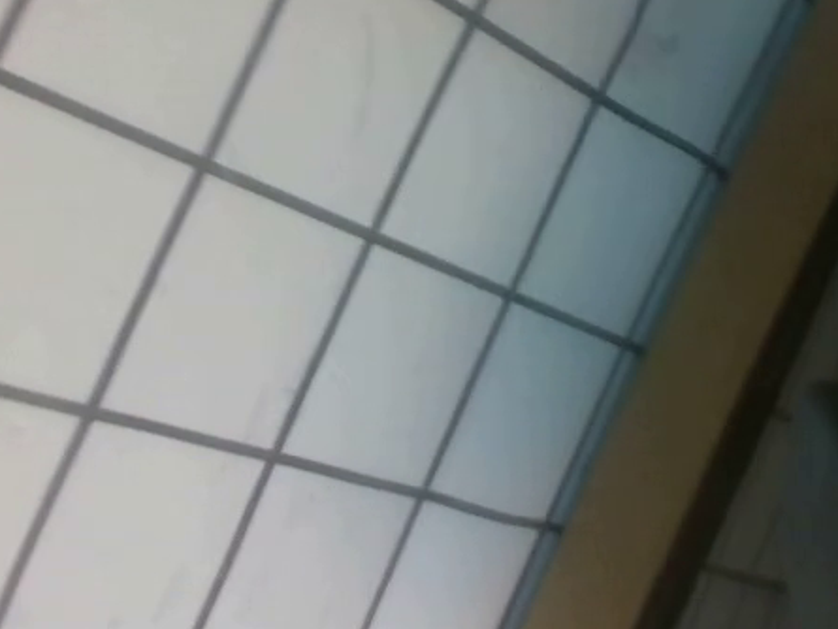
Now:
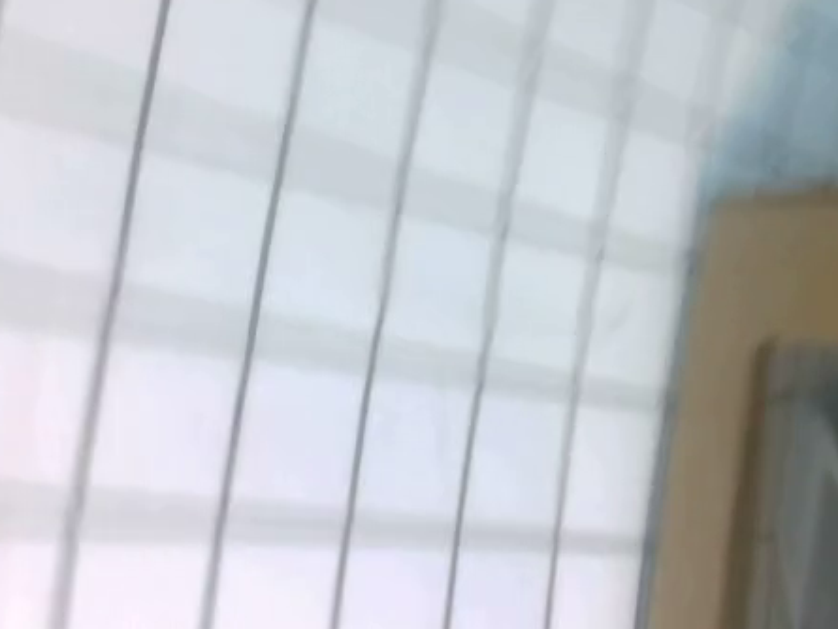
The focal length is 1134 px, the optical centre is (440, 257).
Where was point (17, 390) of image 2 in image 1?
out of view
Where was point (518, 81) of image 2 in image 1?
out of view
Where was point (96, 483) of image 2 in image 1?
out of view
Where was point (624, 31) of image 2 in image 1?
out of view
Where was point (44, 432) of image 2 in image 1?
out of view
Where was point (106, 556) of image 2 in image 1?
out of view
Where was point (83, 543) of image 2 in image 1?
out of view
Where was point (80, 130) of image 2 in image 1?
out of view
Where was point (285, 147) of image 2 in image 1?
out of view
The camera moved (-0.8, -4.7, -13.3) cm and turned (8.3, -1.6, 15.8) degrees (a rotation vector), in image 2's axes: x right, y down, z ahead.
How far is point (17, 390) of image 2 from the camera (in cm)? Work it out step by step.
In image 1: out of view, so can't triangulate
Depth by eye ≈ 29.8 cm
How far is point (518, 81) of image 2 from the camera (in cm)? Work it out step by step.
In image 1: out of view, so can't triangulate
Depth by eye ≈ 39.8 cm
